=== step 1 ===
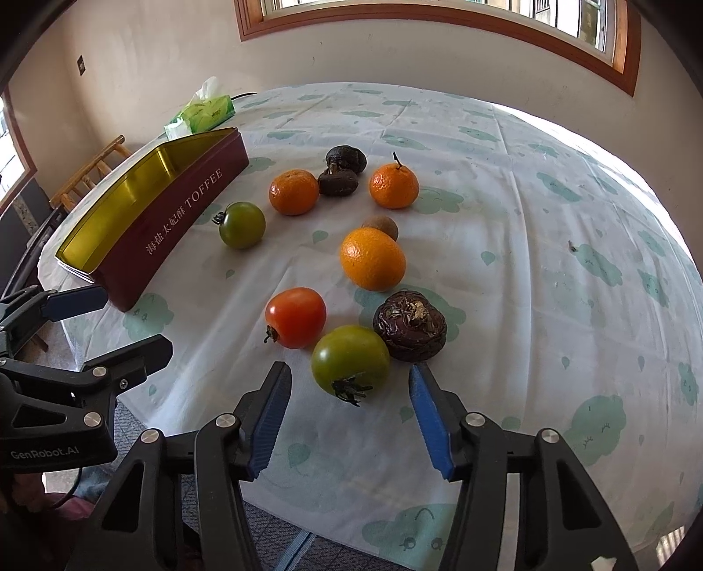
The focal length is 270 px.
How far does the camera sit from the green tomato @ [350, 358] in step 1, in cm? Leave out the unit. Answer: 11.2
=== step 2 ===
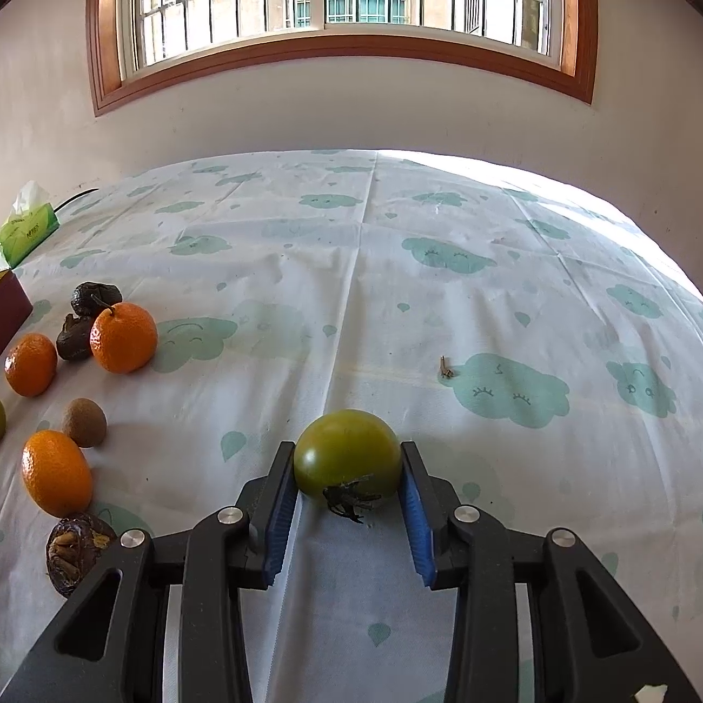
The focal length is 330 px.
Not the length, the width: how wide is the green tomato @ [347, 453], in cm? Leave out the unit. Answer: 3.5
